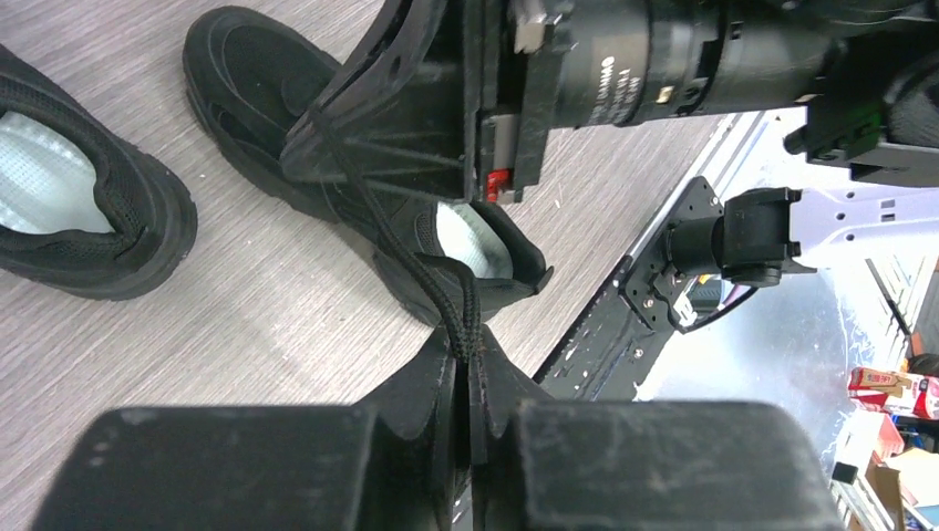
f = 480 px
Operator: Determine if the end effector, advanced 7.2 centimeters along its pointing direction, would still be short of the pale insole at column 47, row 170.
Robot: yep
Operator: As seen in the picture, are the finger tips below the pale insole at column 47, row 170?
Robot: yep
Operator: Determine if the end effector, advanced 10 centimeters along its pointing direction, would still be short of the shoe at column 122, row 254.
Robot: nope
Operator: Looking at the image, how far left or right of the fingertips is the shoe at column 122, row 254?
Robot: 14.9 centimeters left
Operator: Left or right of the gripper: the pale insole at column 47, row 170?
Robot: left
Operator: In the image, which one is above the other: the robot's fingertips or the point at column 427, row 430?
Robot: the robot's fingertips
